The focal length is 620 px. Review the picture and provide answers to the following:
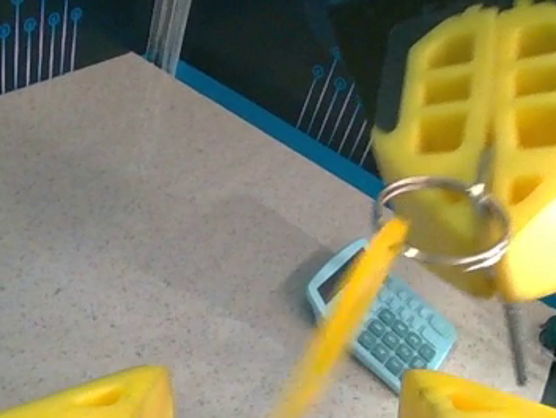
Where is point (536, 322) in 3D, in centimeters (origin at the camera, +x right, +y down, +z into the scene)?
(29.7, 13.0, 71.2)

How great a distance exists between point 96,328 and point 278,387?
16.6 centimetres

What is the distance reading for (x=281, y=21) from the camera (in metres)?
0.846

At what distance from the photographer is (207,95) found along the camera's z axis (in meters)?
0.953

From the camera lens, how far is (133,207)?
66.7 cm

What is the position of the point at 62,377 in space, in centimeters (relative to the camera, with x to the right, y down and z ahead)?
(-17.3, 13.4, 49.5)

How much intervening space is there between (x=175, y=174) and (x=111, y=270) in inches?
6.92

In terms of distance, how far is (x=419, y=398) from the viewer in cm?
8.2

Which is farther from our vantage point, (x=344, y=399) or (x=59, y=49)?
(x=59, y=49)

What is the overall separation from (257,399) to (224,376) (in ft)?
0.114

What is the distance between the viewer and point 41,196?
64.0cm

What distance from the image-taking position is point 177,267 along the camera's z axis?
61.9 cm

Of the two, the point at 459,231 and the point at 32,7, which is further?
the point at 32,7

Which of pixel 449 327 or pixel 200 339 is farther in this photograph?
pixel 449 327

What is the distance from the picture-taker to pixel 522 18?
0.130 m

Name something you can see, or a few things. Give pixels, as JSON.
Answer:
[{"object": "tag", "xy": [342, 320]}, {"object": "ring", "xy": [441, 221]}]

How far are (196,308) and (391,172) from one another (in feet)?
1.587

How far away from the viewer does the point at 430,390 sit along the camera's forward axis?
8.1 centimetres
